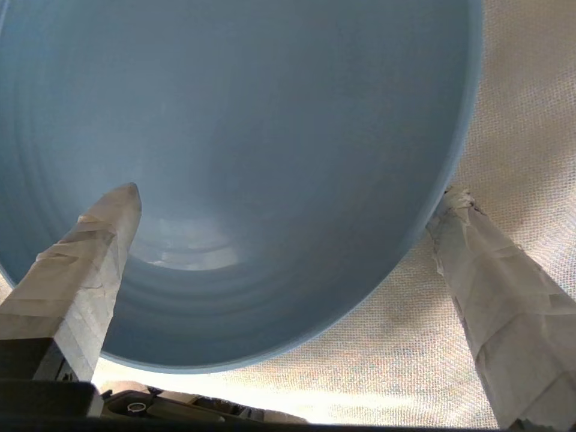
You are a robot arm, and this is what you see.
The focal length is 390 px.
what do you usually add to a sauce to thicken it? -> cornstarch or flour
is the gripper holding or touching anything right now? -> its fingers are open on either side of the dish's rim, but it isn't clear whether they're touching it.
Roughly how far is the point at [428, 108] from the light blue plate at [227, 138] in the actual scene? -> about 2.7 in
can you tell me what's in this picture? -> a round, shiny blue-grey dish sits on a pale woven cloth, with two gripper fingers wrapped in light tape reaching in from the sides.
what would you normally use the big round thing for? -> serving or eating food
